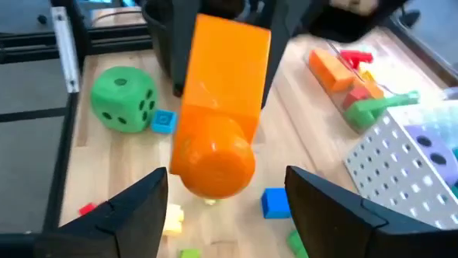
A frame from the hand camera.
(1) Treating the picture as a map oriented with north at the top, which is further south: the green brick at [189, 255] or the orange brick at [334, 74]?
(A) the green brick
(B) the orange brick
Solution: A
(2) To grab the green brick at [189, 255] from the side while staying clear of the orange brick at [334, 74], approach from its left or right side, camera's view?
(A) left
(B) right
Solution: A
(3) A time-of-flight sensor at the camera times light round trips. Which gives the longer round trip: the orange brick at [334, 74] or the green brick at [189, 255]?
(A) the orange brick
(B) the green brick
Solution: A
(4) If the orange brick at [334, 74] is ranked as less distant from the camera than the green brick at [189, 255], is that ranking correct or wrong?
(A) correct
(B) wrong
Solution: B
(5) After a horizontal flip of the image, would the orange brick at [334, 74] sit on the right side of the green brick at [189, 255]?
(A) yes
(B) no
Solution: B
